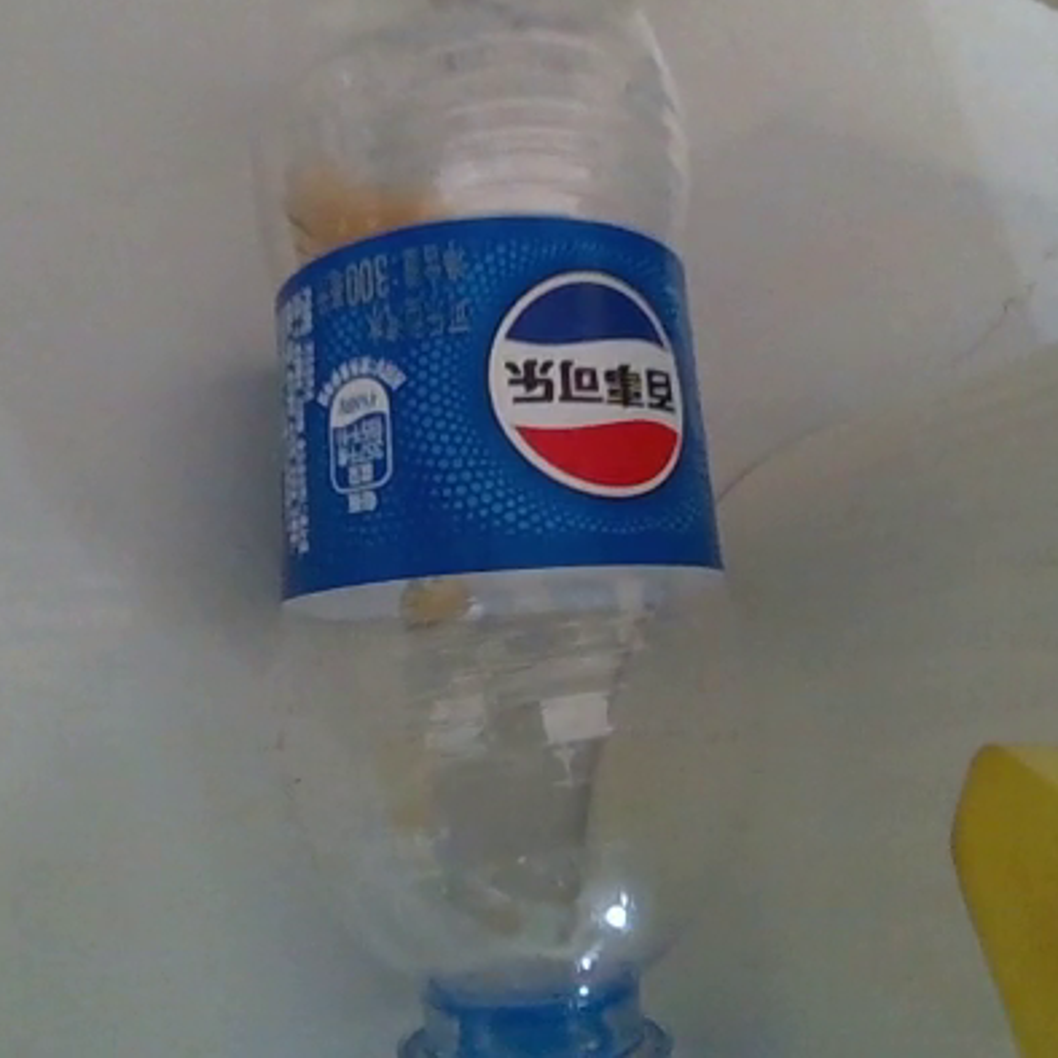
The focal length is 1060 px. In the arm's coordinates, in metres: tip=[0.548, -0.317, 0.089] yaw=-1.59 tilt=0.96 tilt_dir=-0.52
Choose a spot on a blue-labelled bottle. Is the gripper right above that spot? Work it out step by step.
Blue-labelled bottle: at (514, 710)
Where the gripper would land: (204, 803)
Offset right in the picture ≈ 0.017 m
Offset up in the picture ≈ 0.009 m
Picture right, in the arm's axes = (cos(yaw), sin(yaw)) = (cos(-1.59), sin(-1.59)) = (-0.019, -1.000)
Picture up, in the arm's axes = (-sin(yaw), cos(yaw)) = (1.000, -0.019)
Move = offset right * picture right + offset up * picture up = 0.017 * (-0.019, -1.000) + 0.009 * (1.000, -0.019) = (0.009, -0.017) m
Target = tip + move = (0.548, -0.317) + (0.009, -0.017) = (0.557, -0.334) m
Distance to move = sqrt(0.009^2 + (-0.017)^2) = 0.019 m
Lined up (within 0.02 m)? 0.019 < 0.02, so yes
